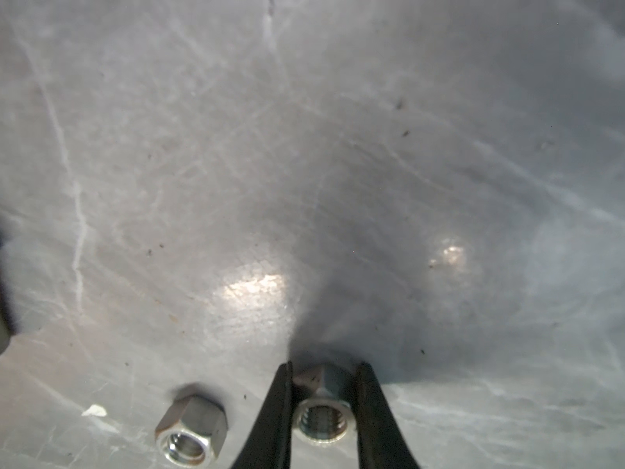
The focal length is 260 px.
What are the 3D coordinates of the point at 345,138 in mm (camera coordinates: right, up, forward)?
(9, 25, 71)

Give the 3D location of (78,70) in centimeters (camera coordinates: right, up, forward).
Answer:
(-6.5, 4.3, 7.6)

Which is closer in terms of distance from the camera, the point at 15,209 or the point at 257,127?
the point at 257,127

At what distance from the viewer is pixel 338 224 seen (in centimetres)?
8.0

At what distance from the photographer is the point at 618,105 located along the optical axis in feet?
0.193

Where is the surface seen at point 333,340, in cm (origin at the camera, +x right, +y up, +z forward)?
(0.8, -3.5, 9.5)

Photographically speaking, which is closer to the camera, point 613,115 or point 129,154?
point 613,115

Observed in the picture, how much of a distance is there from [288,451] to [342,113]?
9.3cm

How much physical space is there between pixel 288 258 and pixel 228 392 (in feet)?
0.212

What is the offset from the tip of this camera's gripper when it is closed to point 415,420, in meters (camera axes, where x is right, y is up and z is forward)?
(0.036, -0.020, 0.006)

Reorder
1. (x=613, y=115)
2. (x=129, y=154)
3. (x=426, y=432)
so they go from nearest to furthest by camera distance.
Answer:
(x=613, y=115) → (x=129, y=154) → (x=426, y=432)

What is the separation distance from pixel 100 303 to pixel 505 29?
14.9 cm

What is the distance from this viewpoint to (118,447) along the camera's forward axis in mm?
135

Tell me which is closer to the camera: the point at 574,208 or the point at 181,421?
the point at 574,208

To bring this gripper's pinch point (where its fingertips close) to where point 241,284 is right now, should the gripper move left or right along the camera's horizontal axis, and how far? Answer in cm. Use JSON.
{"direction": "left", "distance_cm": 2.8}

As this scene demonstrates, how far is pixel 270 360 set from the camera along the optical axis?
0.102m

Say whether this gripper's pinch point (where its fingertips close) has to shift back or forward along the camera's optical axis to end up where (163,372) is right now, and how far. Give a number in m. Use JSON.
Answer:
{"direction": "forward", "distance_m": 0.017}

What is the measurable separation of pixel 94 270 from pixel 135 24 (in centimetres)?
7.7

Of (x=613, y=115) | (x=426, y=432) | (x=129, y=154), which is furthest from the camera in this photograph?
(x=426, y=432)

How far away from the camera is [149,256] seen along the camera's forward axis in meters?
0.094

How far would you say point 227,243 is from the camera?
8.7cm

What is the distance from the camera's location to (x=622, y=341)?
78 mm

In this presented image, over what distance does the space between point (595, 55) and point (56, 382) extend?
21.5 centimetres

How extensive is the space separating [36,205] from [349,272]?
0.107 meters

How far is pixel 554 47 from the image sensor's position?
0.187ft

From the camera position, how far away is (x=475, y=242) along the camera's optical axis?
75 mm

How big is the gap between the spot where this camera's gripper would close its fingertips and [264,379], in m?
0.026
